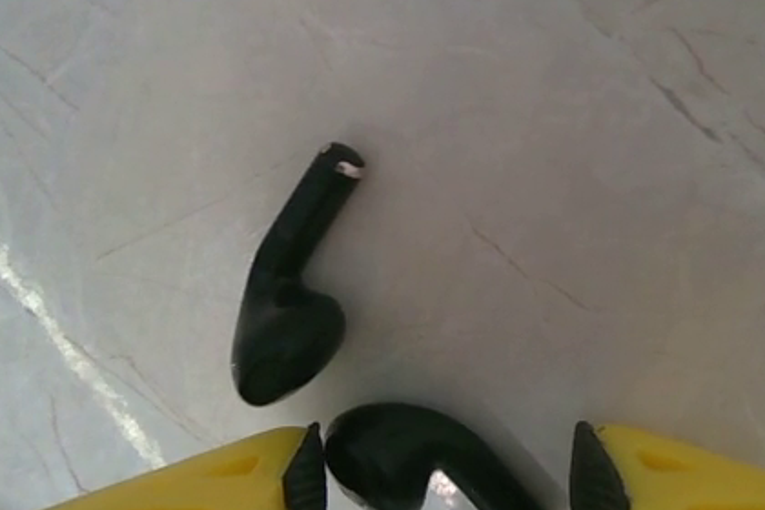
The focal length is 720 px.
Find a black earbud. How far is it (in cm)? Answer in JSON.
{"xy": [288, 332], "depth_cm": 8.5}
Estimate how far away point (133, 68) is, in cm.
9.3
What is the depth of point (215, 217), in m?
0.096
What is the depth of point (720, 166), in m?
0.080
